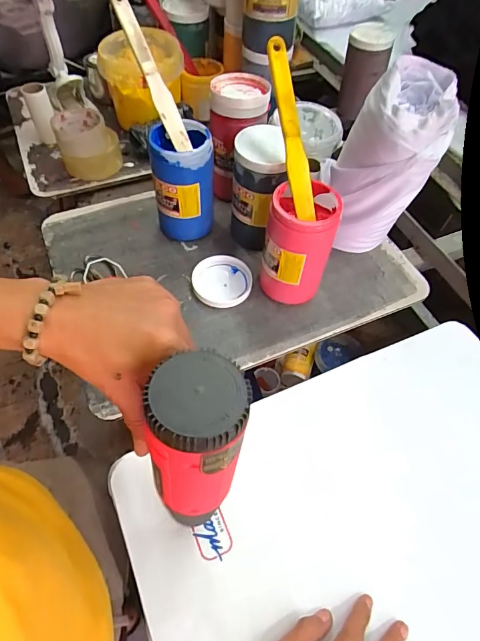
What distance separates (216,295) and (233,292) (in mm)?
29

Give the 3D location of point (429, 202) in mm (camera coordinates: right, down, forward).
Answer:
(418, -260, 889)

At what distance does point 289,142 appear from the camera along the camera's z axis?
52.9 centimetres

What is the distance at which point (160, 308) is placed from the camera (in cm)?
30.4

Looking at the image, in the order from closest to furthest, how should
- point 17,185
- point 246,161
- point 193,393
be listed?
point 193,393 → point 246,161 → point 17,185

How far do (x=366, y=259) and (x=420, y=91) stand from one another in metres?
0.257

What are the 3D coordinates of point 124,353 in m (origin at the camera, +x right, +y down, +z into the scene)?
(-0.083, 0.024, 0.288)

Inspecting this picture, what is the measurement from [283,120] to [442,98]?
207 millimetres

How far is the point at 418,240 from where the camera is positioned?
28.84 inches

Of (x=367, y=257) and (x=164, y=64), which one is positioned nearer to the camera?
(x=367, y=257)

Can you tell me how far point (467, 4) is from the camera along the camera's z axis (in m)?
0.921

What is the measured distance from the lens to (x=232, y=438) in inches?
10.08

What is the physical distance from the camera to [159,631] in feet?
1.333

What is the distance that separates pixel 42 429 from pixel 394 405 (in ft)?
3.828

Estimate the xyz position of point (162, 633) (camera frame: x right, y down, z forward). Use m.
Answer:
(-0.078, 0.315, 0.406)

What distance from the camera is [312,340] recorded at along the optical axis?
605 mm

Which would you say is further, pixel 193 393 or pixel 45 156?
pixel 45 156

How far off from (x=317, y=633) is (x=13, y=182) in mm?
2044

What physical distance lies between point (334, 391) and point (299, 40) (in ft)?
3.583

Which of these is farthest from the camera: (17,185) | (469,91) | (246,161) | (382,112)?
(17,185)

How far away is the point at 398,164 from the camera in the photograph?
534mm

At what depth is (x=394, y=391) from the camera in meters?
0.583

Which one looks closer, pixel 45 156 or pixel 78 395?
pixel 45 156
